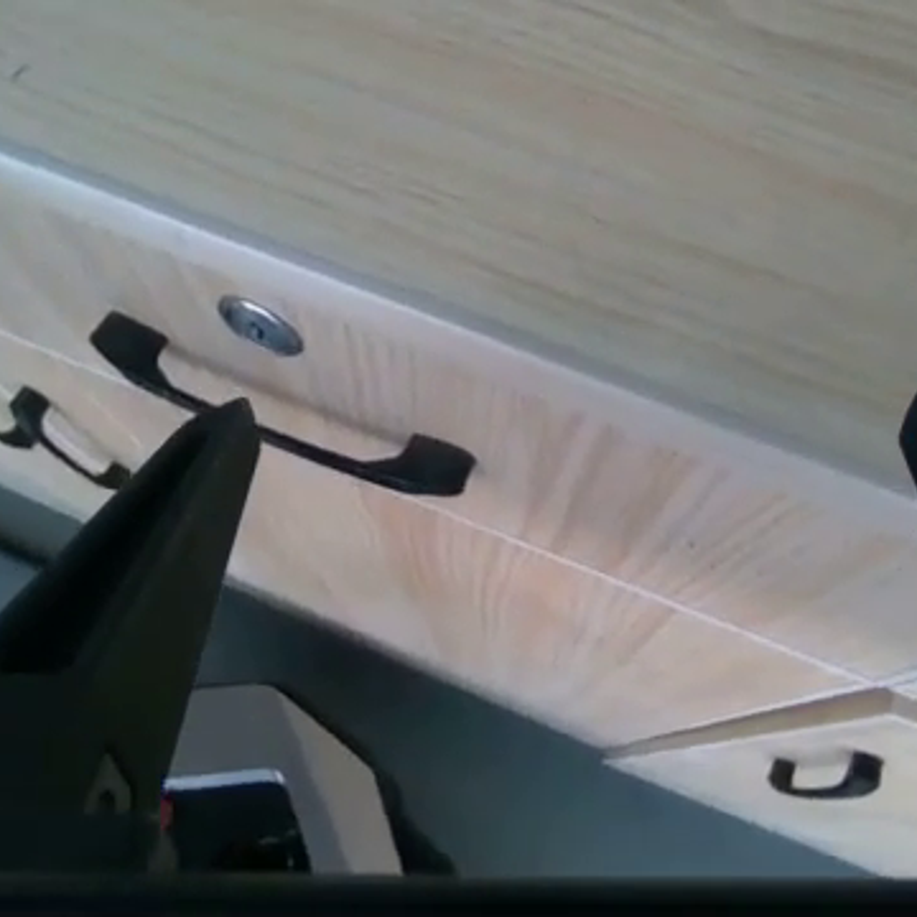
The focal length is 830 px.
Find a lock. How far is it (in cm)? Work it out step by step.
Position in the image: (258, 324)
Opposite edges: (217, 304), (301, 347)
Span in the image = sqrt((301 - 217)**2 + (347 - 304)**2) = 94 px
Physical span ~ 2.4 cm
Depth = focal length * physical span / span in the image = 830 * 2.4 / 94 = 21.2 cm
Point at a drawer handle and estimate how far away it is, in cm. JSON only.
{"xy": [429, 467], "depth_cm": 24.6}
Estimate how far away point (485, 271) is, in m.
0.191
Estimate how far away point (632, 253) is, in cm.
19.6
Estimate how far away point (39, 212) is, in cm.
20.0
